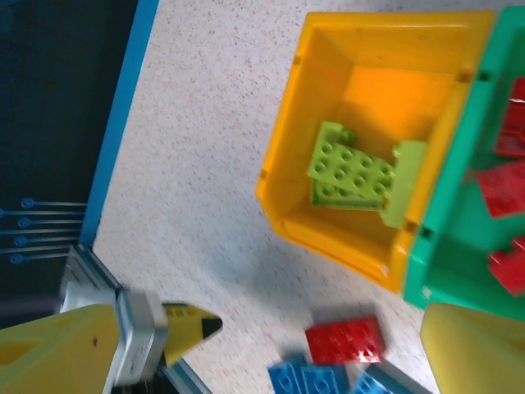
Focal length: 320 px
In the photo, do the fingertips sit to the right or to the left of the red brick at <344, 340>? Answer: left
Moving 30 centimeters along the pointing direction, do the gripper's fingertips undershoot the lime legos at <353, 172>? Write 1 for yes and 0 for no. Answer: 0
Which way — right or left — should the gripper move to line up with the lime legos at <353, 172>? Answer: right
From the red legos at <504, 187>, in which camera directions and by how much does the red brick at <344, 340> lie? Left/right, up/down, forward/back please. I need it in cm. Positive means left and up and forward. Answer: 9, -13, 7
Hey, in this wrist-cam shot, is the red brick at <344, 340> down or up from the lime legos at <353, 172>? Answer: down
